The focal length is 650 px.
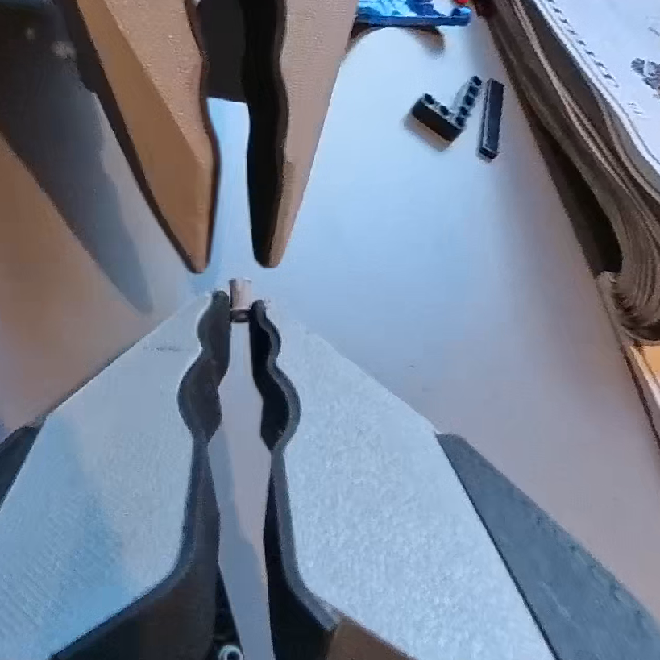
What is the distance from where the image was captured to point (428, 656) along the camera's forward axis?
65 mm

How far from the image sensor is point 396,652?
65 millimetres

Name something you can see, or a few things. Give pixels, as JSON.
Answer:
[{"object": "tiny grey peg", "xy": [238, 293]}]

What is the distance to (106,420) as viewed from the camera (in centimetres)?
9.3

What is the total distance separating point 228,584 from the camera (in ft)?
0.54
